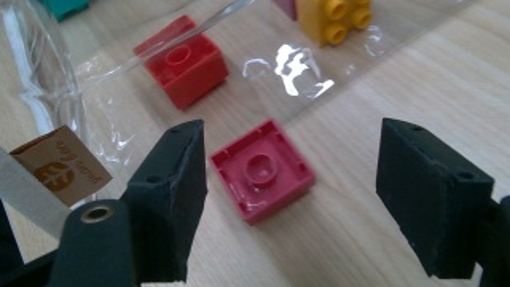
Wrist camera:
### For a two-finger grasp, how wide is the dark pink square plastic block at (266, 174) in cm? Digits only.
3.1

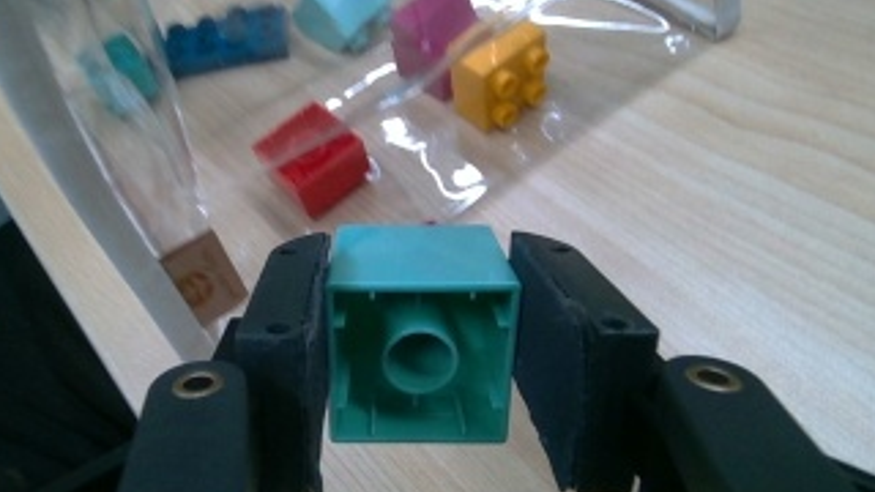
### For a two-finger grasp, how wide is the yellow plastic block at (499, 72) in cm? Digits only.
4.0

